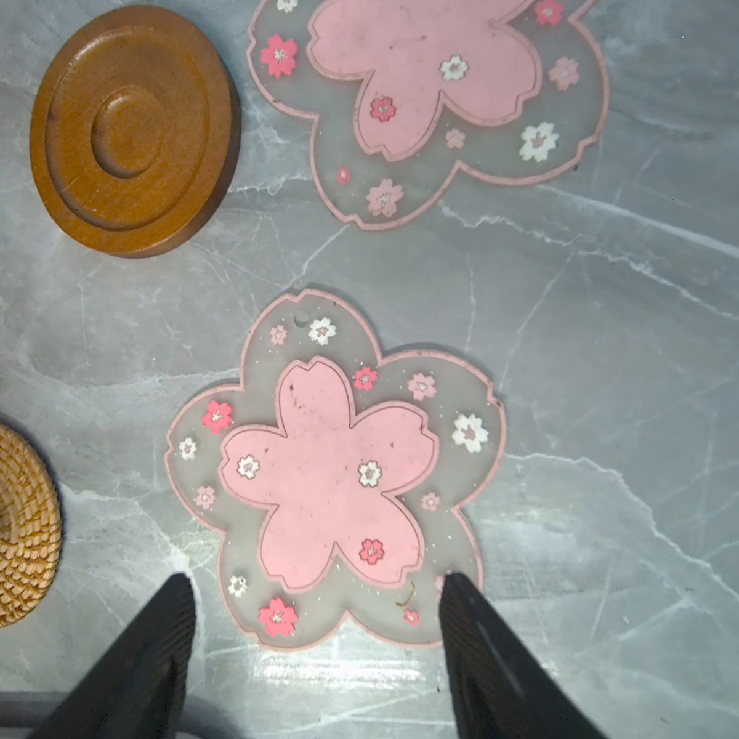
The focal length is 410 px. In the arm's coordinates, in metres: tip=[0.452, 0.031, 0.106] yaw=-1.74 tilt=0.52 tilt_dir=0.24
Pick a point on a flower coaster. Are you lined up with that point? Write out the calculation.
Flower coaster: at (332, 460)
Going straight down, the gripper lands at: (365, 484)
Offset right in the image ≈ -0.016 m
Offset up in the image ≈ 0.009 m
Image right, in the arm's axes = (cos(yaw), sin(yaw)) = (cos(-1.74), sin(-1.74)) = (-0.168, -0.986)
Image up, in the arm's axes = (-sin(yaw), cos(yaw)) = (0.986, -0.168)
Move = offset right × image right + offset up × image up = -0.016 × (-0.168, -0.986) + 0.009 × (0.986, -0.168) = (0.012, 0.014) m
Goal = tip + move = (0.452, 0.031) + (0.012, 0.014) = (0.464, 0.045) m
Length of the move = √(0.012² + 0.014²) = 0.018 m
Lined up (within 0.02 m)? 0.018 < 0.02, so yes
